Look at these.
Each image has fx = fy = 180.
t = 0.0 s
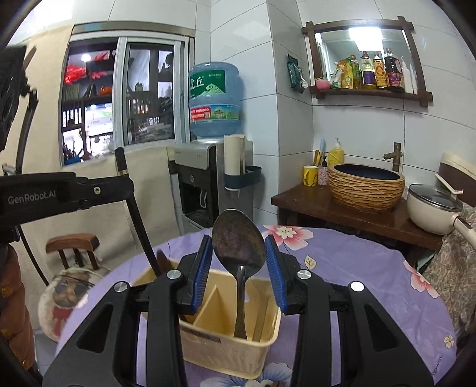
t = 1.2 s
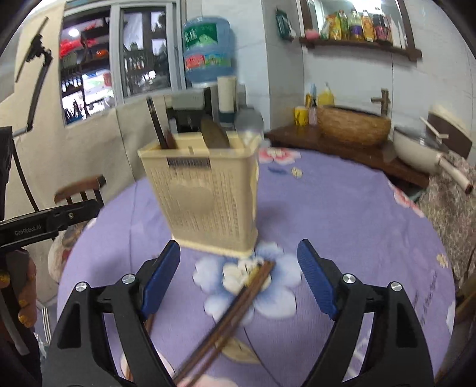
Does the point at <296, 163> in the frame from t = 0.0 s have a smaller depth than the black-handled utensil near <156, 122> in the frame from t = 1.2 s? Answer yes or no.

No.

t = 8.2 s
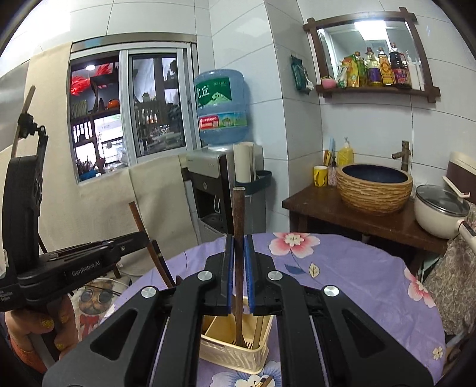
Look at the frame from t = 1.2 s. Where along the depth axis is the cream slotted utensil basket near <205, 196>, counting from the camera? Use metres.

0.204

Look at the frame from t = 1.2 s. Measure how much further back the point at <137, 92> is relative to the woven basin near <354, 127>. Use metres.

0.258

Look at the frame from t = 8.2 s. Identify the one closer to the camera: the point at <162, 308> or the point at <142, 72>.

point at <162, 308>

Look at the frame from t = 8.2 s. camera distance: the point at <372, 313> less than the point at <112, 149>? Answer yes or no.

Yes.

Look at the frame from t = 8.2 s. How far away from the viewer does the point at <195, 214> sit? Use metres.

1.133

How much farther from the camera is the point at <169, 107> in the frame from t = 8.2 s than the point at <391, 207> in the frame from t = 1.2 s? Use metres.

0.693

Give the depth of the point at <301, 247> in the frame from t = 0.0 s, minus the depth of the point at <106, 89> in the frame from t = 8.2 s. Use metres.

-0.333

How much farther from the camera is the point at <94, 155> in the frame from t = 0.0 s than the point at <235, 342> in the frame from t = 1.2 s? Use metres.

0.611

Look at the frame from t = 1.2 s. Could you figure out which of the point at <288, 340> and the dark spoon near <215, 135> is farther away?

dark spoon near <215, 135>

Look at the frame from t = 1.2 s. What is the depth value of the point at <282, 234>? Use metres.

0.283

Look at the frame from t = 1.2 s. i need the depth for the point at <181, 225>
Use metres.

0.252

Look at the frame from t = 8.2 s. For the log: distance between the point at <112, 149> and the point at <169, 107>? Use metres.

0.428

